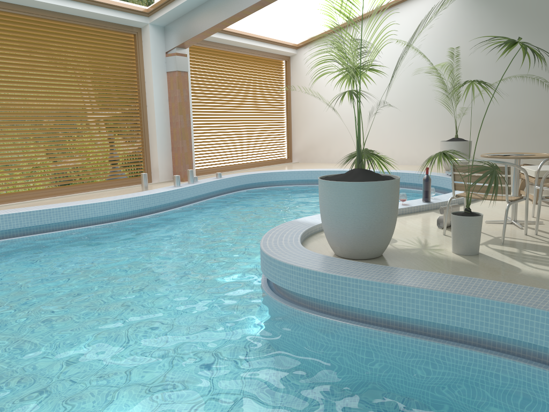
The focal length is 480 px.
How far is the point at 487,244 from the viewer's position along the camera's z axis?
165 inches

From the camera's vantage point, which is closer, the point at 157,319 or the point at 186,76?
the point at 157,319

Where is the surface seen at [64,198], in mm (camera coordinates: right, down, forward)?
(-3449, -127, 7793)

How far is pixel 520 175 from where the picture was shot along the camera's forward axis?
22.0 feet

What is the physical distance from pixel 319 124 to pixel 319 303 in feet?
34.0

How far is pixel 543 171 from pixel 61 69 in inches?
301

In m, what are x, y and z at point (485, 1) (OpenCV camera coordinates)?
(4.67, -4.53, 10.53)

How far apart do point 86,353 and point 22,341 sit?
1.73 ft

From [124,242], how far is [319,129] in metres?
8.64

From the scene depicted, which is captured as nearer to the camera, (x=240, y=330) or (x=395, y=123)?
(x=240, y=330)

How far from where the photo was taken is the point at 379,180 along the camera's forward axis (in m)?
3.70

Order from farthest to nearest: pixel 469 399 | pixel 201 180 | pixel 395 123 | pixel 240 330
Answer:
pixel 395 123, pixel 201 180, pixel 240 330, pixel 469 399

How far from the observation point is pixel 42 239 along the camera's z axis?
5999 millimetres

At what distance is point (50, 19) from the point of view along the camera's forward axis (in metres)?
7.74

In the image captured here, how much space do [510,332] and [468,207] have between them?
4.69 ft

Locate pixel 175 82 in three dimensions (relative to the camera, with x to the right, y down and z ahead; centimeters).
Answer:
(-196, -244, 942)

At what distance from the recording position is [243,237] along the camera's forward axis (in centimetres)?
582

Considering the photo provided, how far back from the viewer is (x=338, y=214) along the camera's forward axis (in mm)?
3694

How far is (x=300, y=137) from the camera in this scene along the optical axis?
45.1 feet

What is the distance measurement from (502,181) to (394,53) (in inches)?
334

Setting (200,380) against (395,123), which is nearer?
(200,380)

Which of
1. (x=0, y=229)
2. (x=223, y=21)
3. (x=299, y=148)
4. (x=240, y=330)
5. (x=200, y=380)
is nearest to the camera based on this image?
(x=200, y=380)

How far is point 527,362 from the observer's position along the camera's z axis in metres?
2.63
